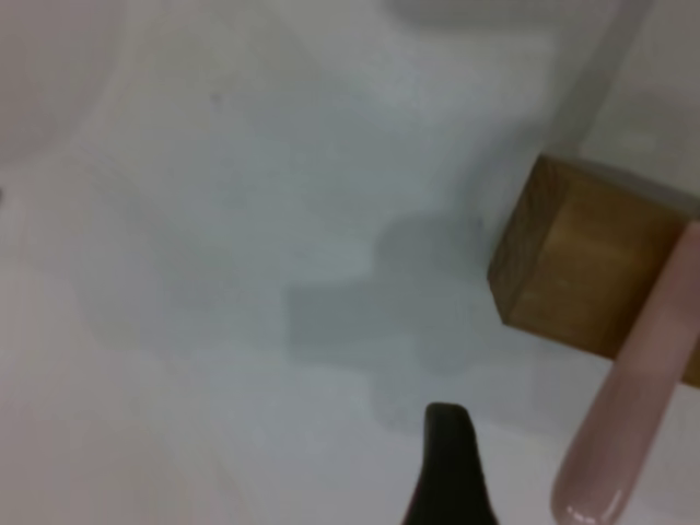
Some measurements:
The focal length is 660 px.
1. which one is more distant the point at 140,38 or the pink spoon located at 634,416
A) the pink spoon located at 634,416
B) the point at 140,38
B
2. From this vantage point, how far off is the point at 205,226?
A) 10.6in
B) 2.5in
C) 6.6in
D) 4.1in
C
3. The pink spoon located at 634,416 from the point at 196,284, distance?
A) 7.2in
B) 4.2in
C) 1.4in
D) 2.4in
B
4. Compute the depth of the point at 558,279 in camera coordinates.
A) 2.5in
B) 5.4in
B
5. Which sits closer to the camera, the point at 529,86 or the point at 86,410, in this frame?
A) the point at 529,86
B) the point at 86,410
A
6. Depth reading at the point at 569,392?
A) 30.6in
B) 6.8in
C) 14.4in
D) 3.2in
B
